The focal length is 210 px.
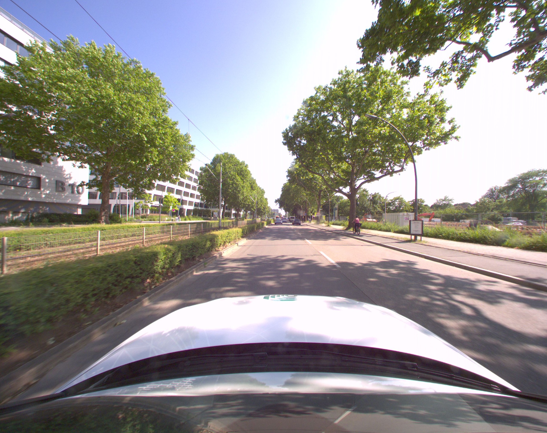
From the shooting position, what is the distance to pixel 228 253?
9500 millimetres

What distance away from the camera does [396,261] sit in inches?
304

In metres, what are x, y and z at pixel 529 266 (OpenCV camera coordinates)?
(8.12, 1.56, 6.43)

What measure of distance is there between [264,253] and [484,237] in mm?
13287

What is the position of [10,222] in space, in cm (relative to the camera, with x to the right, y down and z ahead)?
(-2528, 53, 2057)

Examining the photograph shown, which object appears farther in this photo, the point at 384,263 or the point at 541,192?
the point at 541,192

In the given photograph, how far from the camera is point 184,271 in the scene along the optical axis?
567cm

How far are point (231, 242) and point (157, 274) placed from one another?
670 cm

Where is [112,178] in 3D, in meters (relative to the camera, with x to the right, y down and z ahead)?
(-20.33, -4.77, 26.69)

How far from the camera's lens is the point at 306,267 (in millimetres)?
6493

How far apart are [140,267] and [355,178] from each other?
24274 mm

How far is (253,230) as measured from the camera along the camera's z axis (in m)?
21.2

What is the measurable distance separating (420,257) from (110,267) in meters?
10.6

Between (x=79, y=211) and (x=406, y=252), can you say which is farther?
(x=79, y=211)

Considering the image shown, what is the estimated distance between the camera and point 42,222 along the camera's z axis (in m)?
24.1

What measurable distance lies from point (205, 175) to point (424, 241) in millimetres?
67378

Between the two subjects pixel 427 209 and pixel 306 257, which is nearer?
pixel 306 257

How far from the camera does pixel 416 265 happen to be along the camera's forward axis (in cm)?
719

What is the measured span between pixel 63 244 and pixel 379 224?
2832 centimetres

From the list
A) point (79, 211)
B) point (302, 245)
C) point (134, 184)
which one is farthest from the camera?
point (79, 211)

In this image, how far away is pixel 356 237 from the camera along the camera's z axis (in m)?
16.8

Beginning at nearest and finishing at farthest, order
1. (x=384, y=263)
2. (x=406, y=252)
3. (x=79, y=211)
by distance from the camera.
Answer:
(x=384, y=263), (x=406, y=252), (x=79, y=211)

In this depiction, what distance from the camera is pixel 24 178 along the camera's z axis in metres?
27.7
